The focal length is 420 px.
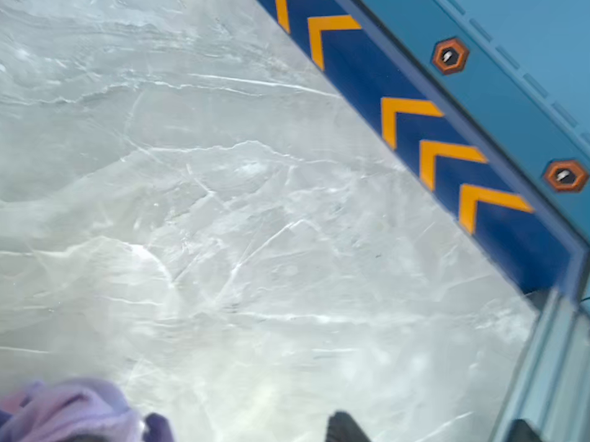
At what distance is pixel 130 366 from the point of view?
1.089 ft

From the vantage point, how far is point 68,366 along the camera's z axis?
30.8 centimetres

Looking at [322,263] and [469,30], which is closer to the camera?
[322,263]

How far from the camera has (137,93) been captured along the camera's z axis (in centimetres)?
44.0

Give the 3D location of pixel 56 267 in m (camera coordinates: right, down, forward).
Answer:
(-0.205, 0.038, 0.329)

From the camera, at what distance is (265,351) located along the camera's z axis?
400mm

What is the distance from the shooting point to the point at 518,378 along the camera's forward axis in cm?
55.0

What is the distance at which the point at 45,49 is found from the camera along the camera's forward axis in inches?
15.85

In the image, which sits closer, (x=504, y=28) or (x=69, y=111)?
(x=69, y=111)

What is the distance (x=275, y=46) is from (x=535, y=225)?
42.3 cm

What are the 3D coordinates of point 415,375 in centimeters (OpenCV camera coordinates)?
(12.1, 15.2, 48.0)

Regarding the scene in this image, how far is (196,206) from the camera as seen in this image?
0.422 meters

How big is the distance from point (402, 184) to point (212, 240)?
11.73 inches

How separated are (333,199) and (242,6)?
301 mm

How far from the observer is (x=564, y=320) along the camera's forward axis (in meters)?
0.631

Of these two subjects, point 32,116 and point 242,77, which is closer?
point 32,116

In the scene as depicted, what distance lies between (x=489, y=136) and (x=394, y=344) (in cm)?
30.3
